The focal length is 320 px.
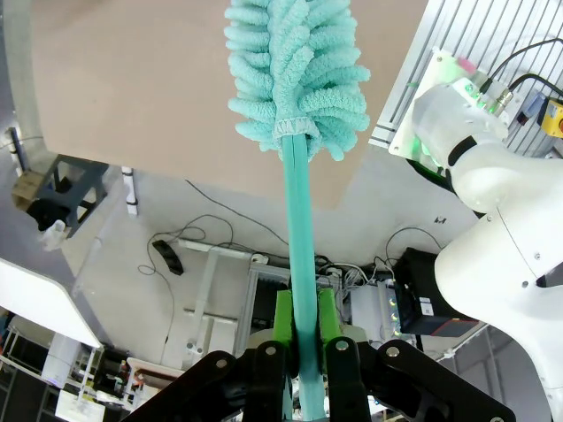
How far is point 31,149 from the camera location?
161.7cm

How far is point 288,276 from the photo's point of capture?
1.983 m

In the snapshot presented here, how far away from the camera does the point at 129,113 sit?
1.542ft

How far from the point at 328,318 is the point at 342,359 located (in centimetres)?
2.7

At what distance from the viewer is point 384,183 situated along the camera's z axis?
1.605 meters

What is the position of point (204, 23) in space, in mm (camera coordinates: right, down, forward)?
(-104, -252, 372)

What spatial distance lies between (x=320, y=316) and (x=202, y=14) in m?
0.405

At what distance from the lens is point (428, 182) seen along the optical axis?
1.567m

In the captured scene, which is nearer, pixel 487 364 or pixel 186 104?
pixel 186 104

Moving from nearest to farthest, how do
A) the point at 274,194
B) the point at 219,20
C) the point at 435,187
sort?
the point at 219,20 < the point at 274,194 < the point at 435,187

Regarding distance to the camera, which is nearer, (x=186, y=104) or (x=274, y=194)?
(x=186, y=104)

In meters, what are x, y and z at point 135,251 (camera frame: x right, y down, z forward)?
(-1.074, 0.296, 2.191)

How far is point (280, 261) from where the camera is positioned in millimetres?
2099

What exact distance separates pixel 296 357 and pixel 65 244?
280.2cm

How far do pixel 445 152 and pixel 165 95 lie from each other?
1.470 ft

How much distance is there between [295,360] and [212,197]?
170.3 centimetres

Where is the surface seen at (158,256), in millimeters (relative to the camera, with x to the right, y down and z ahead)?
(-897, 325, 2202)

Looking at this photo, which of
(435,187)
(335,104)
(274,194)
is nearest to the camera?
(335,104)

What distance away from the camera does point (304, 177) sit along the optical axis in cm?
12.1

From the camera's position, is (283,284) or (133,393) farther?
(133,393)

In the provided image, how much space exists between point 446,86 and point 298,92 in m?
0.528

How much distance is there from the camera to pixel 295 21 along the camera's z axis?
4.40 inches

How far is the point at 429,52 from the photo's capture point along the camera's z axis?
1.620ft
